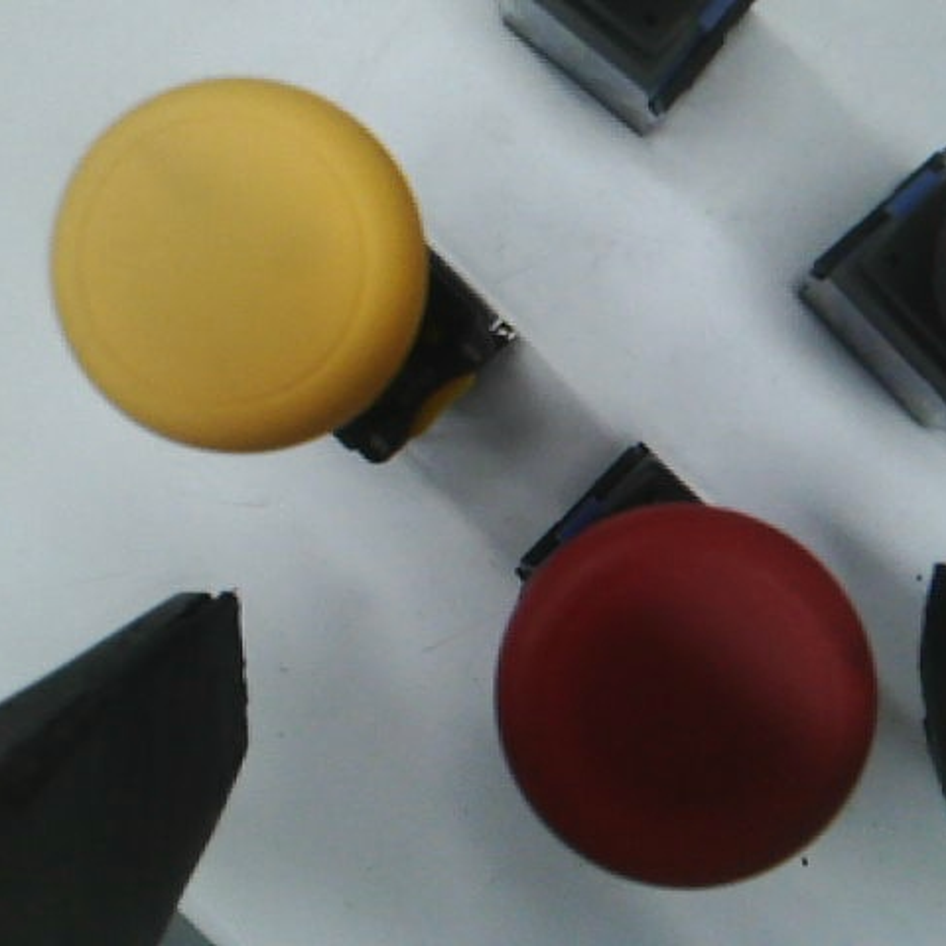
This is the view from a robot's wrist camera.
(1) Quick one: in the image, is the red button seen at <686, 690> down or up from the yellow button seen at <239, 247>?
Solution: down
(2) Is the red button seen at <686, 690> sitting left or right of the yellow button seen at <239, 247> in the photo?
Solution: right
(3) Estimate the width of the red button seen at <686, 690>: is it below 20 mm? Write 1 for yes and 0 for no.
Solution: 0
